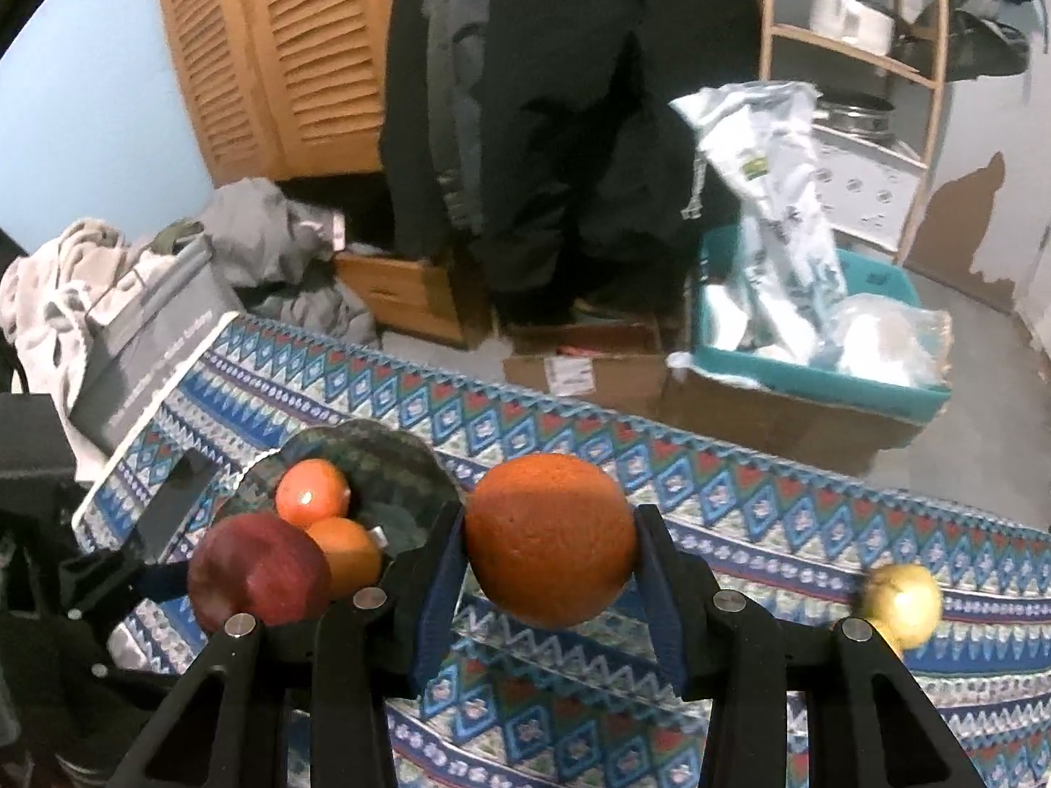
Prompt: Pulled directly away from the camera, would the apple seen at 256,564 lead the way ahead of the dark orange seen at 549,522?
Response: yes

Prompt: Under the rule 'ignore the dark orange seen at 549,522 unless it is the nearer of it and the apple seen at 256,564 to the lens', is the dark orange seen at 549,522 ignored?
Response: no

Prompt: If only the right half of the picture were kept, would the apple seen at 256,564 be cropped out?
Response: yes

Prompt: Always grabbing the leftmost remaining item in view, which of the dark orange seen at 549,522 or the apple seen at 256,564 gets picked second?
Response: the dark orange

